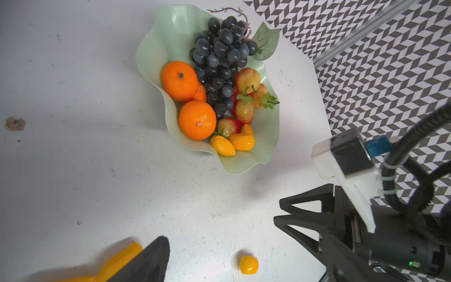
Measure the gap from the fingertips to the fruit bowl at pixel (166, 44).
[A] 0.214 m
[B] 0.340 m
[A]
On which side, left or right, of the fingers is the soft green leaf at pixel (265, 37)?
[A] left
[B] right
[B]
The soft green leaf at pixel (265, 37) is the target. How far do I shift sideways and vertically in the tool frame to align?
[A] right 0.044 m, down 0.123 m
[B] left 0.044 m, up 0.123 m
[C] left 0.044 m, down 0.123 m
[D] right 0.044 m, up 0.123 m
[D]
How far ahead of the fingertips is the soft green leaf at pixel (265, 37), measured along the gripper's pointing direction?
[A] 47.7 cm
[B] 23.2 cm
[B]
